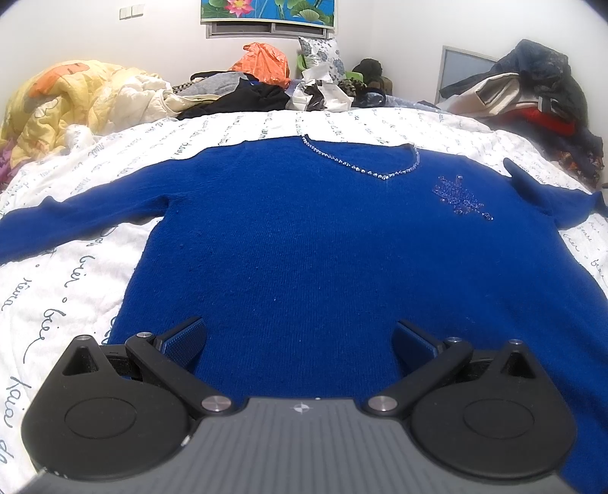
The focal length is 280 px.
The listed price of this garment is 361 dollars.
<question>How much is the distance from the flat blue sweater at pixel <323, 247> to pixel <181, 112>? Roughly is fine. Use a full sentence.</question>
<answer>Taking depth into account, the flat blue sweater at pixel <323, 247> and pixel <181, 112> are 0.67 m apart.</answer>
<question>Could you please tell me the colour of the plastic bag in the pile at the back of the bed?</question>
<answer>Orange</answer>
<question>Given the orange bag at pixel <262, 62> and the bedspread at pixel <76, 274>, return the one farther from the camera. Use a full sentence.</question>
<answer>Between the orange bag at pixel <262, 62> and the bedspread at pixel <76, 274>, the greater distance from the camera belongs to the orange bag.</answer>
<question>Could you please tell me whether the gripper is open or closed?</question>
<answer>The gripper is open.</answer>
<question>The deep royal blue sweater at pixel <304, 243> is how far from the camera? Roughly is fine. Use a full sentence.</question>
<answer>The distance from the camera to the deep royal blue sweater at pixel <304, 243> is 0.18 m.</answer>
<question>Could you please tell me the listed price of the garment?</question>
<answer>361 dollars</answer>
<question>does the flat blue sweater at pixel <323, 247> exceed 0.36 m in distance from the camera
Answer yes or no.</question>
<answer>no</answer>
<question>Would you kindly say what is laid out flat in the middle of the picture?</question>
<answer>A sweater</answer>
